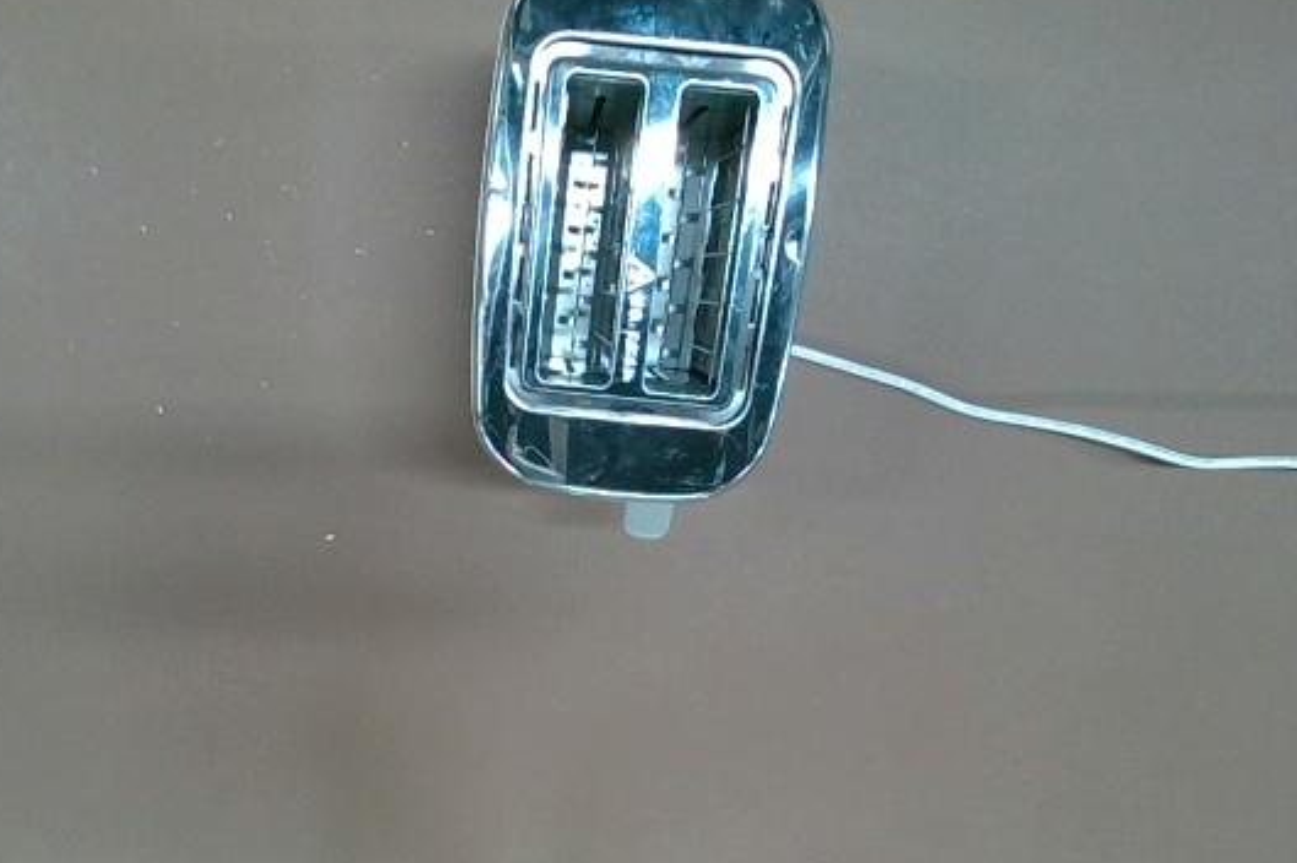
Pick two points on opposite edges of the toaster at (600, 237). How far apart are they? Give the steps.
True span ≈ 15.3 cm
Endpoints: (480, 223), (806, 262)
Apparent span = √((806 − 480)² + (262 − 223)²) = 328 px
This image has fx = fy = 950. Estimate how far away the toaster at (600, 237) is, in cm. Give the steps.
Depth = focal length × true span / apparent span = 950 × 15.3 / 328 = 44.3 cm
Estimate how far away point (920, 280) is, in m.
0.611
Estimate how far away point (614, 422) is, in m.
0.459
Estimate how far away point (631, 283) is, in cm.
46.1
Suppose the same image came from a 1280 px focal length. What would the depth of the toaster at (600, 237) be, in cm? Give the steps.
Depth = focal length × true span / apparent span = 1280 × 15.3 / 328 = 59.7 cm
